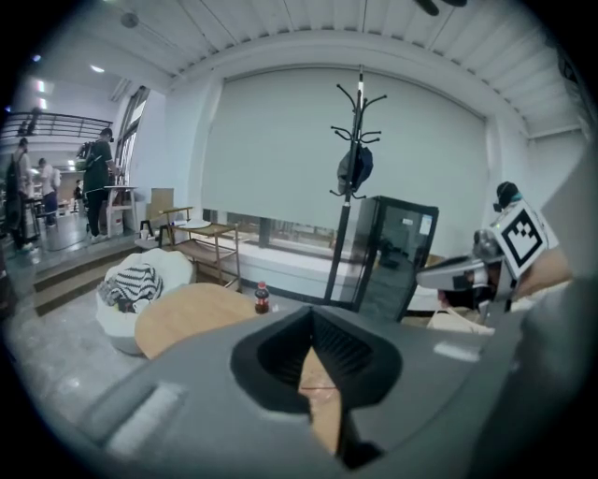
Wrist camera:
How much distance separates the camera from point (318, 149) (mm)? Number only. 1143
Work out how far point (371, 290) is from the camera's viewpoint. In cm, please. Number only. 73.9
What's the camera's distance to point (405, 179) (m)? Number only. 1.061
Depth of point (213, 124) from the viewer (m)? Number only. 1.232
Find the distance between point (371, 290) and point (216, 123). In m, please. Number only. 2.221
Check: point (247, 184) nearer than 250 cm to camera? yes
